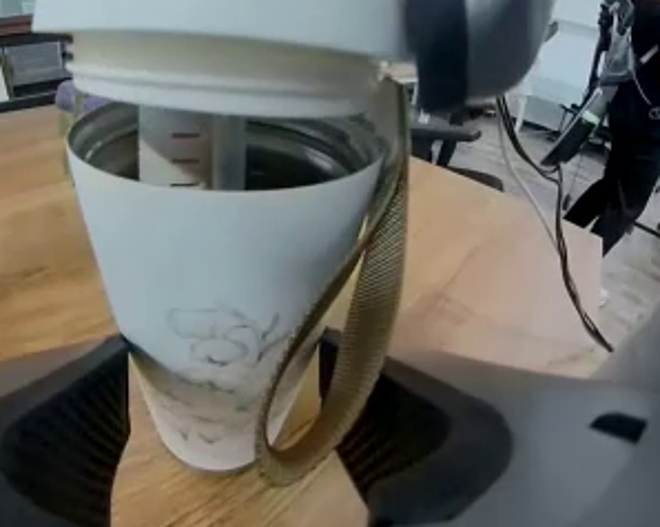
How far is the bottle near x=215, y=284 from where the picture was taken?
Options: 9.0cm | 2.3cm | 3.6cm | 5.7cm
5.7cm
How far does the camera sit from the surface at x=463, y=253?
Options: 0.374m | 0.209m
0.374m
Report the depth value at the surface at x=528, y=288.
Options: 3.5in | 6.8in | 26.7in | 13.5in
13.5in
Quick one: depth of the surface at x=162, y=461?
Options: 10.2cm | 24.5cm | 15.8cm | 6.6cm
15.8cm
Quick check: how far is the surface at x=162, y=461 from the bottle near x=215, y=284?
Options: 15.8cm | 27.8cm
15.8cm
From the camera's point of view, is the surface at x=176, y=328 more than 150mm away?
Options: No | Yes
No
